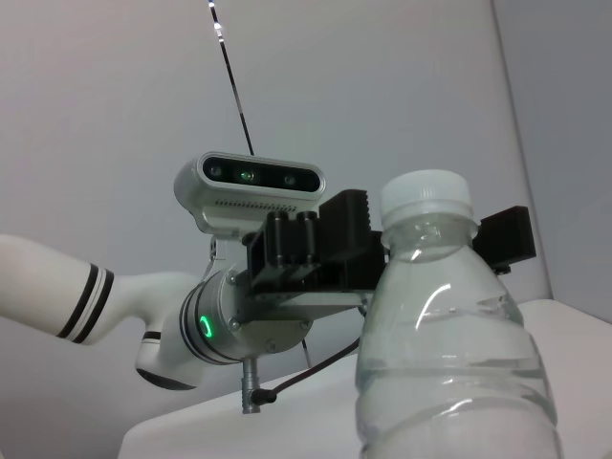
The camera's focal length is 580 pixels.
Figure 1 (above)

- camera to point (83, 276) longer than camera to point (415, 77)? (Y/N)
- N
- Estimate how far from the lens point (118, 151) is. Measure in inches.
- 28.6 inches
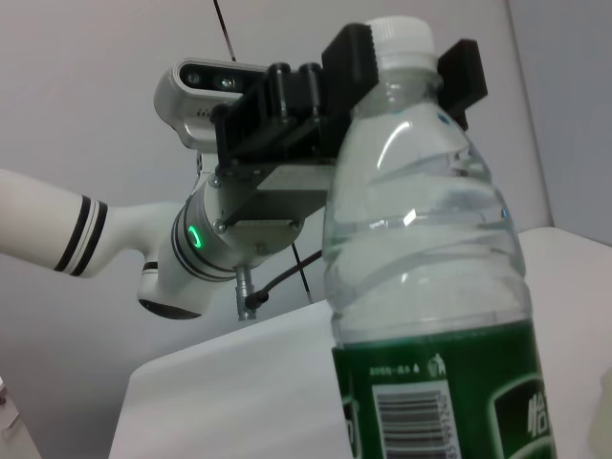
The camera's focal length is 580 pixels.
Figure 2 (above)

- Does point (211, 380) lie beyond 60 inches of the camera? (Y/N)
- N
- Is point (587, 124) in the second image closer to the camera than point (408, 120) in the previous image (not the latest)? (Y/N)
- Y
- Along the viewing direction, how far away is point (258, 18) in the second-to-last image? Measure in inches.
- 28.6 inches
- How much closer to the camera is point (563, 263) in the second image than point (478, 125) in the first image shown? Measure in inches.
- 4.1 inches
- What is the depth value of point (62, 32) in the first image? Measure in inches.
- 27.5 inches
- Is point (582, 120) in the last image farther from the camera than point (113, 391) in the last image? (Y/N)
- N
